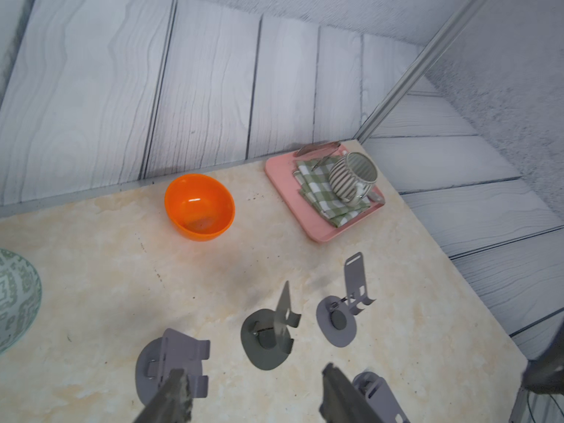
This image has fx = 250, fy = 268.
Please estimate the fingertips' distance from the orange bowl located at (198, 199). Answer in a sentence.
Answer:
The fingertips are 355 mm from the orange bowl.
The dark grey phone stand located at (176, 350), left of the hand or right of it? Tell me briefly.
Answer:
Left for the dark grey phone stand located at (176, 350).
remaining gripper advance to the dark grey phone stand located at (176, 350)? Tell me briefly.
Answer:
116 mm along the approach axis.
